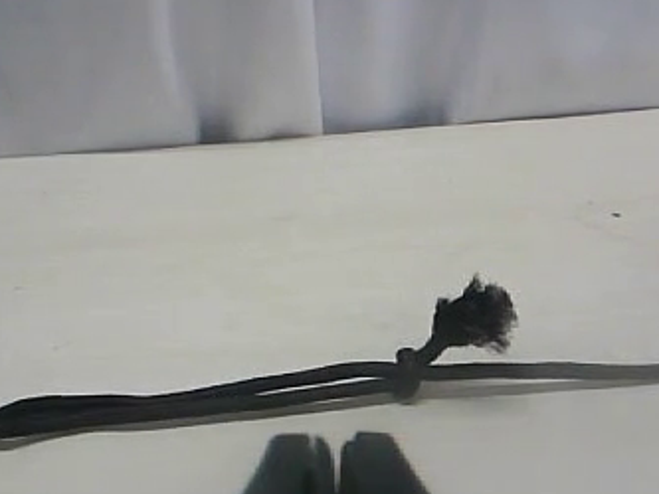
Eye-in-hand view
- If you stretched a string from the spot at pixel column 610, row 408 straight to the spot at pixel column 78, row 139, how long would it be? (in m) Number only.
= 0.417
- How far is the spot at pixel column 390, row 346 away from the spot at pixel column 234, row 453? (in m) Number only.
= 0.101
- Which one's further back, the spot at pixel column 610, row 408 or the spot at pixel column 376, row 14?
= spot at pixel column 376, row 14
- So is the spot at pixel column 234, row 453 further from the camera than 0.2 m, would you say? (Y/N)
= Y
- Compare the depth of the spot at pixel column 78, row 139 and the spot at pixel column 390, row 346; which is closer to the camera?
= spot at pixel column 390, row 346
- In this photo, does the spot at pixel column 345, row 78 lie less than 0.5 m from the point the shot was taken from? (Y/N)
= N
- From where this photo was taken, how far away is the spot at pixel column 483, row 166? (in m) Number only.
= 0.636
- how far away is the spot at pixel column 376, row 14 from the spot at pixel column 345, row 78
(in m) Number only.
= 0.048
